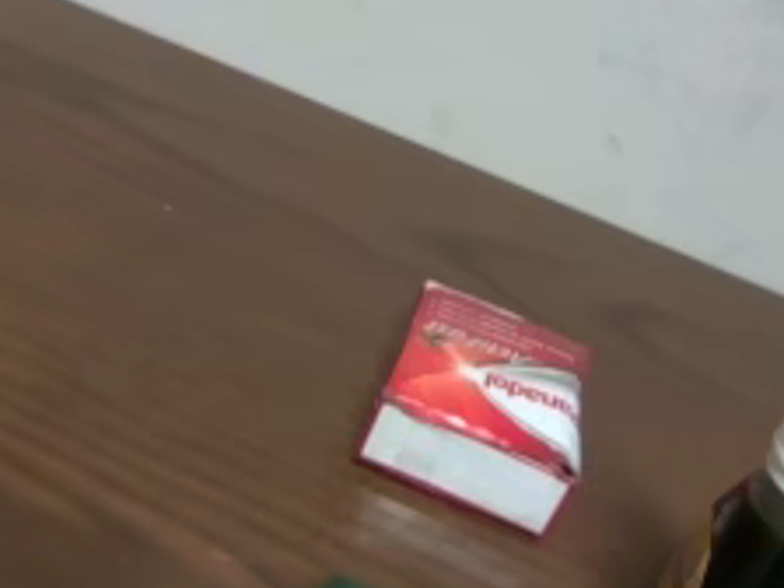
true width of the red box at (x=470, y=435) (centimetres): 6.5
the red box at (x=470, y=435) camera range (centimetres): 36.6
